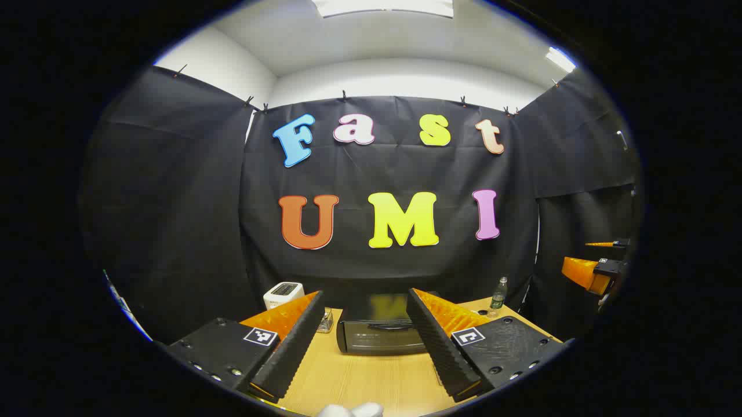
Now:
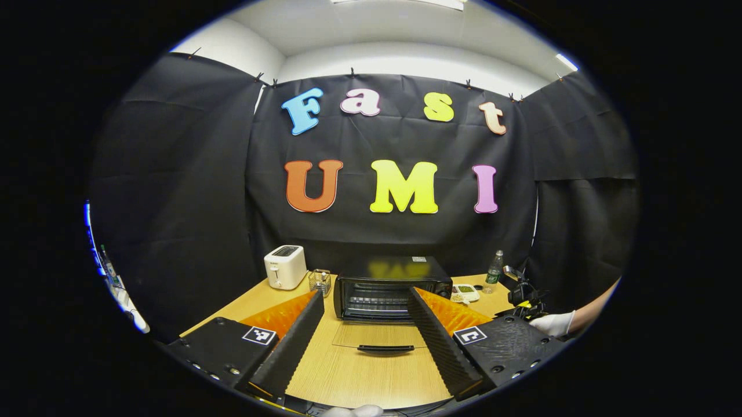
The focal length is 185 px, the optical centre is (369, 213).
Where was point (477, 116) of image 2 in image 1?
[474, 137]
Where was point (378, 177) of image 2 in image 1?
[376, 211]
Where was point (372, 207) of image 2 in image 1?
[371, 243]
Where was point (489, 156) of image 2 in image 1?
[488, 178]
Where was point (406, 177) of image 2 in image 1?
[404, 209]
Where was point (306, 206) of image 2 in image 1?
[303, 243]
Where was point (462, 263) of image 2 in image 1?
[466, 292]
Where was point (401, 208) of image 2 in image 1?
[401, 242]
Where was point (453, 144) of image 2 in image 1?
[451, 170]
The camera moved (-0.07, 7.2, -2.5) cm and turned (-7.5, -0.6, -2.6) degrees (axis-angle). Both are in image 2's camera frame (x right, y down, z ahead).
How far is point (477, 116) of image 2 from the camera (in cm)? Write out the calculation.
Match in image 1: (474, 137)
Lens distortion: too large to triangulate
Estimated depth ≈ 78.4 cm
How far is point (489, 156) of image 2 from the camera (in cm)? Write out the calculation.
Match in image 1: (488, 178)
Lens distortion: too large to triangulate
Estimated depth ≈ 78.9 cm
